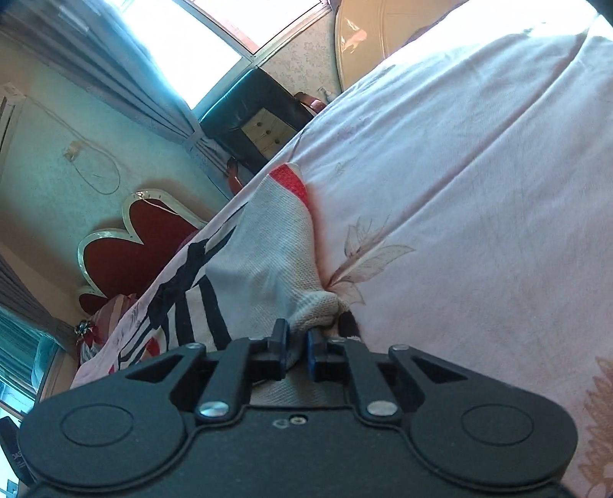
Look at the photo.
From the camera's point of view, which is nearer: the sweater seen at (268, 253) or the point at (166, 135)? It's the sweater seen at (268, 253).
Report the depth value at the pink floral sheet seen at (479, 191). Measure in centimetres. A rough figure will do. Approximately 13 cm.
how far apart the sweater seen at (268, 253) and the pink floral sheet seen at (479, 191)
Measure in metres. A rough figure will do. It comes to 0.14 m.
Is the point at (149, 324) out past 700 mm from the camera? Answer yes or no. no
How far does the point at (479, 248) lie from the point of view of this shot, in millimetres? That's 118 mm.
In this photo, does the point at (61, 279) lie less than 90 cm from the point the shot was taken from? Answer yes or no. no
